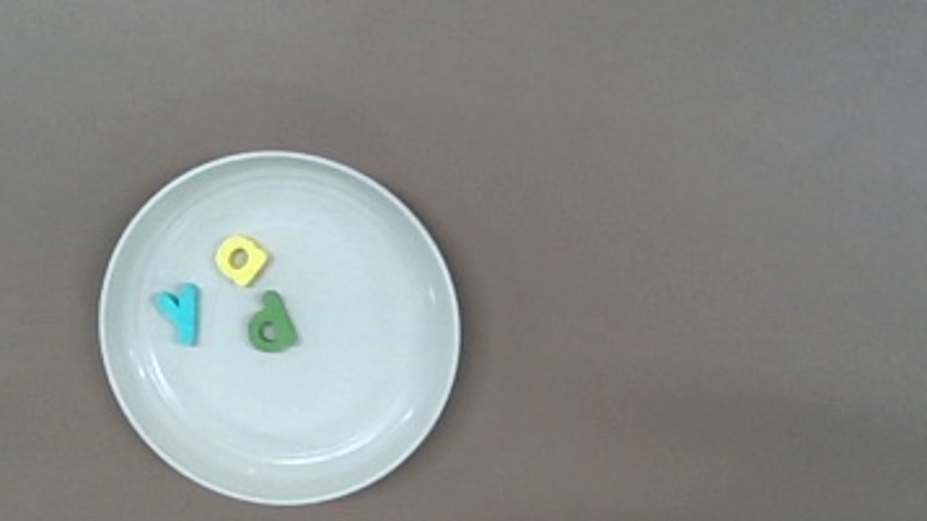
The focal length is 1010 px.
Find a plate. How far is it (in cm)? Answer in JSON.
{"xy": [265, 410], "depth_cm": 58.3}
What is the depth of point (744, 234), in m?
0.551
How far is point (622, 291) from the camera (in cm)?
56.1
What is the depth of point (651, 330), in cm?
56.6
